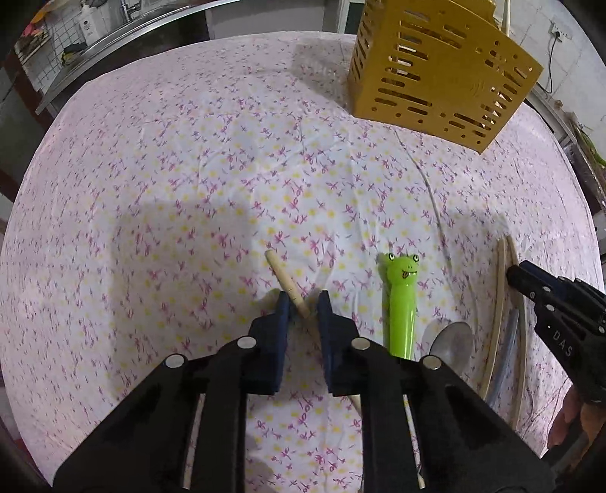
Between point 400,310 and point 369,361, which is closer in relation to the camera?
point 369,361

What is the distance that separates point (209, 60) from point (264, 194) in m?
0.218

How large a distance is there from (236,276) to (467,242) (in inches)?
6.34

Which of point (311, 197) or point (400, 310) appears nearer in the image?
point (400, 310)

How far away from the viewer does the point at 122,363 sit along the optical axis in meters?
0.098

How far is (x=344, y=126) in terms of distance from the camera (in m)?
0.169

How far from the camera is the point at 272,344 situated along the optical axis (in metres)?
0.079

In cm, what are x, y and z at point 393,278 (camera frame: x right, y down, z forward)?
(5.1, 2.1, 12.3)

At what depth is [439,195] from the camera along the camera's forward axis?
0.506 feet

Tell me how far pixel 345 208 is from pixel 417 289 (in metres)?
0.068

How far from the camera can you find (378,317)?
123mm

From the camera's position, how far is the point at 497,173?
0.571 feet

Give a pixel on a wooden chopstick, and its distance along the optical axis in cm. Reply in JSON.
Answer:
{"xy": [287, 283], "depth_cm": 12.6}

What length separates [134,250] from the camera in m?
0.122

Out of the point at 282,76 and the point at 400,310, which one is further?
the point at 282,76

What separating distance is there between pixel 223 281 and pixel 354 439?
121 mm

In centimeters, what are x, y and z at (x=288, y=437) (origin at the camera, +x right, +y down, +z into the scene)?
(-0.8, 10.8, 9.6)

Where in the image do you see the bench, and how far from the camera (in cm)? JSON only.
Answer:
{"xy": [189, 170], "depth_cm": 14.5}

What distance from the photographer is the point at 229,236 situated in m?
0.132
